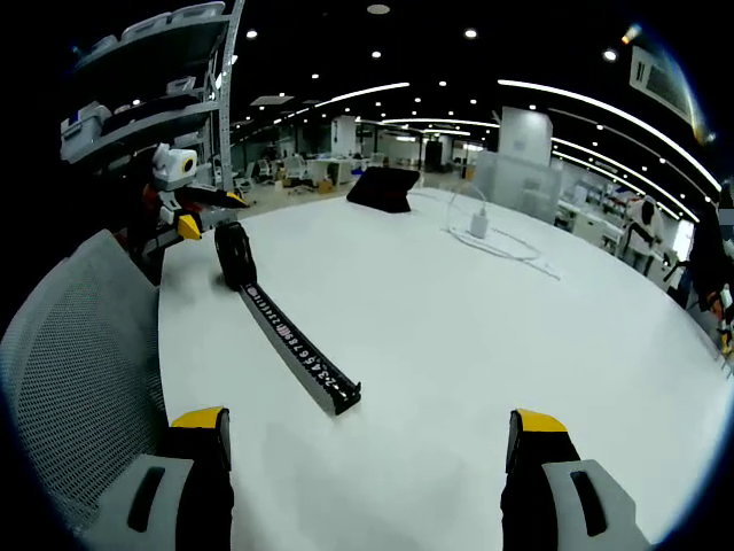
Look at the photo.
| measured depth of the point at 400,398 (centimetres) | 17.9 |
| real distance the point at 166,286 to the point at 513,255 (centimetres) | 65.0 |
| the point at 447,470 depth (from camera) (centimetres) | 12.6 |
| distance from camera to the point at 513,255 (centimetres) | 42.8 |
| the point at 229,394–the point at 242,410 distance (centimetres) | 2.2 |
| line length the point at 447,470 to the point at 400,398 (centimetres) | 7.0 |
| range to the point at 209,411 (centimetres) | 9.0 |
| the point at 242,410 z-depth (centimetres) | 15.8 |
